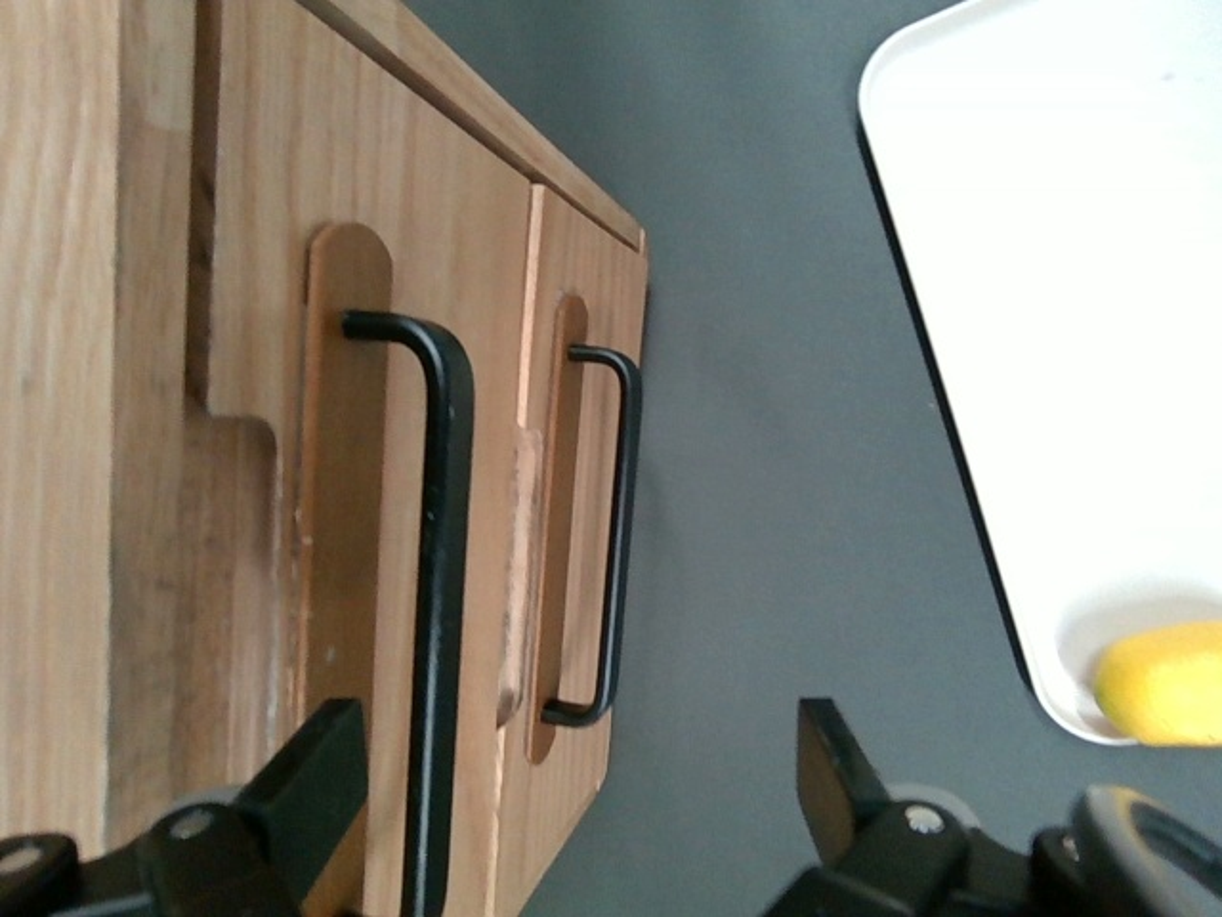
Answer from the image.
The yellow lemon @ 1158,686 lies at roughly 33.4 cm from the camera.
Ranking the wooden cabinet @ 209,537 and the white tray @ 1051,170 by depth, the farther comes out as the white tray.
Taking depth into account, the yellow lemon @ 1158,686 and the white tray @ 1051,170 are 25.4 cm apart.
